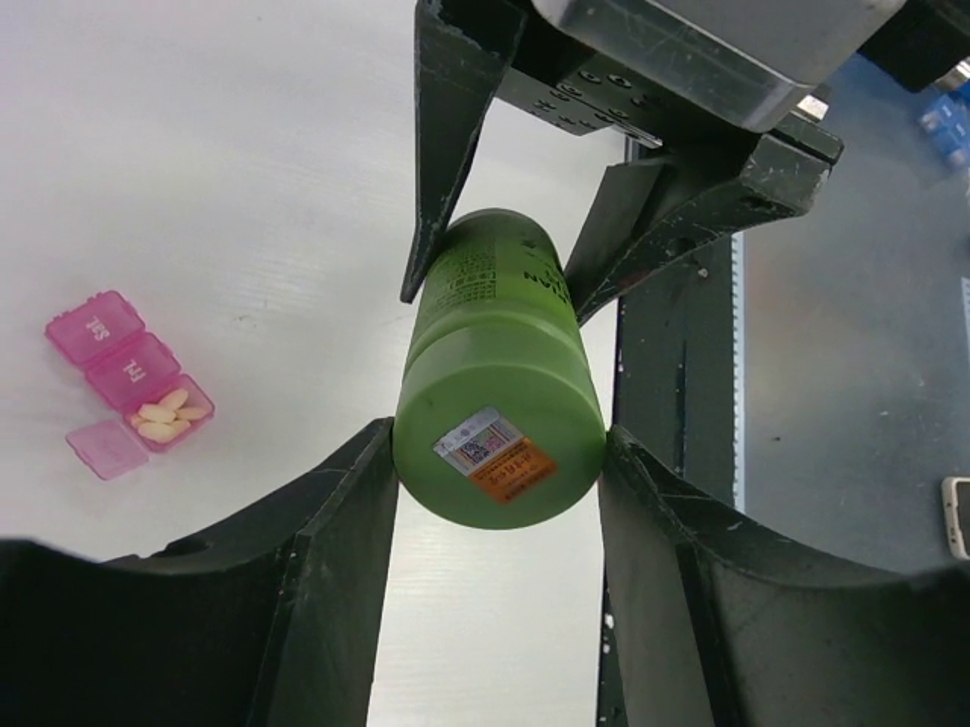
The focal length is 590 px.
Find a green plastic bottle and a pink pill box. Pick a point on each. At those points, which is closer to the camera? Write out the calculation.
Green plastic bottle: at (500, 438), depth ≈ 13.0 cm
Pink pill box: at (129, 367), depth ≈ 30.5 cm
Comparison: 13.0 < 30.5
Answer: green plastic bottle
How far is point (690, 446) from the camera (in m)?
0.471
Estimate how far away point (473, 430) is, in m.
0.129
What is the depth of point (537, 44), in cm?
15.6
